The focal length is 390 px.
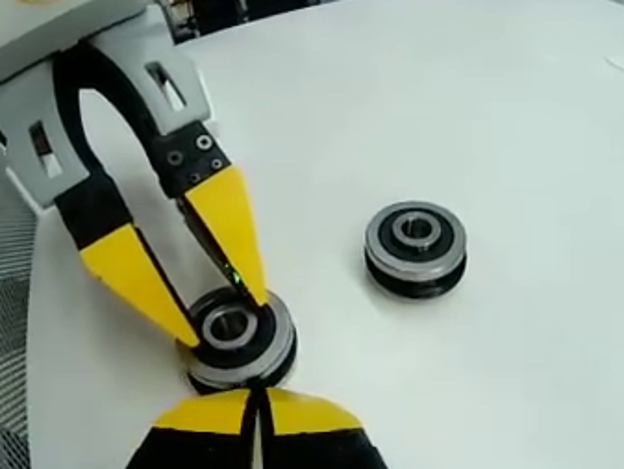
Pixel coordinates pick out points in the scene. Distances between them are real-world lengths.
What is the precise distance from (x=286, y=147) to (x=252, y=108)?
0.077 meters

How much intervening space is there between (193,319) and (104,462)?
6.5cm

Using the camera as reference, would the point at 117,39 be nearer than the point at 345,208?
Yes

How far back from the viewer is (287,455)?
0.240 feet

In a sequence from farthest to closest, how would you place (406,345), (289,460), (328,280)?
(328,280) → (406,345) → (289,460)

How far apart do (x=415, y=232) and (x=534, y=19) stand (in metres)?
0.540

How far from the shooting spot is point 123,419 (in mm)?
123

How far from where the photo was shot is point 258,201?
0.213 metres

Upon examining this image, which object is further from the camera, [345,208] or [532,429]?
[345,208]

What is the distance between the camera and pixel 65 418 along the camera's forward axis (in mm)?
122

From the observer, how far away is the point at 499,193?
19.3 centimetres

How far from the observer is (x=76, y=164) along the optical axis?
4.45 inches

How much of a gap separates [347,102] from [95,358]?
0.246 meters

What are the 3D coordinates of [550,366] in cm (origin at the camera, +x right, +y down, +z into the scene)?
(9.1, 4.9, 12.1)

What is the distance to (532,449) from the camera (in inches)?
3.96

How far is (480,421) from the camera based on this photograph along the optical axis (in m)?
0.112

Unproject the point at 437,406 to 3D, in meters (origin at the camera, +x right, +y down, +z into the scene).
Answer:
(0.044, 0.058, 0.119)
